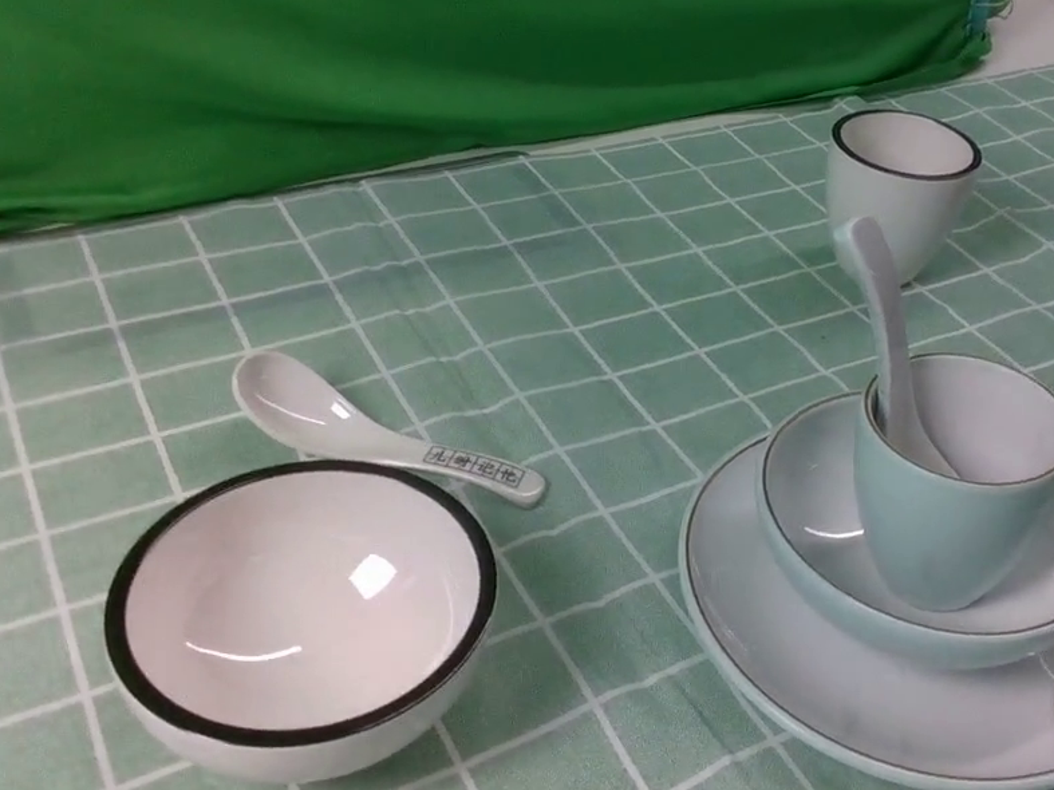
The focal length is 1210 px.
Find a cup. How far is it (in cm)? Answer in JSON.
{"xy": [950, 524], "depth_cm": 40.5}
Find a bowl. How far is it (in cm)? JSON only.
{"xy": [300, 593], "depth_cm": 40.3}
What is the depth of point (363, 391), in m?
0.53
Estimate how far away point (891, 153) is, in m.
0.65
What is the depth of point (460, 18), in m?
0.68
